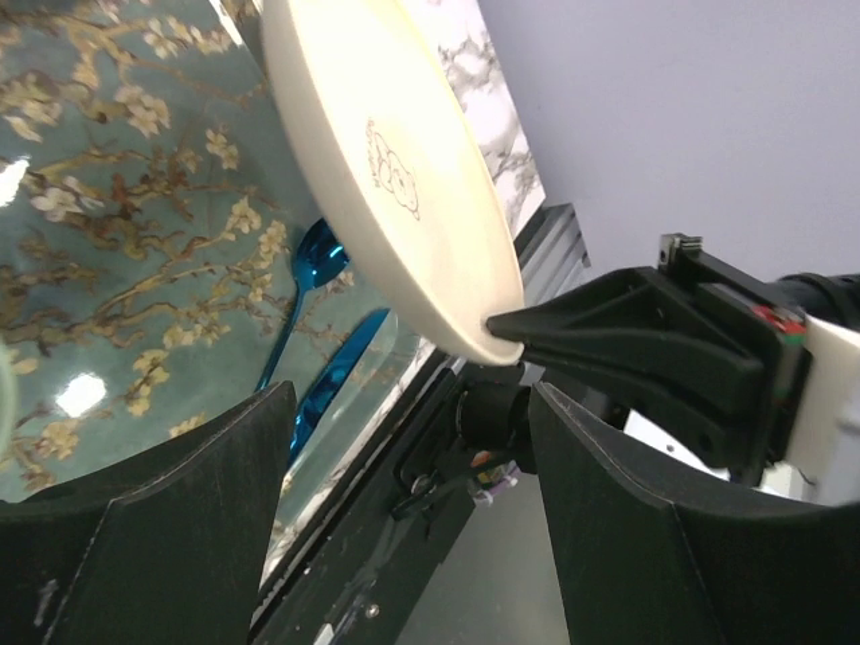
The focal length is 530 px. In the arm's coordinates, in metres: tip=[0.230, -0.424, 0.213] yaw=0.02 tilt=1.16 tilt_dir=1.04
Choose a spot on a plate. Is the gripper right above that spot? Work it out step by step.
Plate: at (386, 151)
Spot straight below the gripper: (141, 373)
Offset right in the image ≈ 0.050 m
Offset up in the image ≈ 0.098 m
Image right, in the arm's axes = (cos(yaw), sin(yaw)) = (cos(0.02), sin(0.02)) = (1.000, 0.020)
Image up, in the arm's axes = (-sin(yaw), cos(yaw)) = (-0.020, 1.000)
Move = offset right × image right + offset up × image up = 0.050 × (1.000, 0.020) + 0.098 × (-0.020, 1.000) = (0.048, 0.099) m
New position = tip + move = (0.230, -0.424) + (0.048, 0.099) = (0.278, -0.325) m
Length of the move = √(0.048² + 0.099²) = 0.110 m
Lined up (within 0.02 m)? 0.110 ≥ 0.02, so no
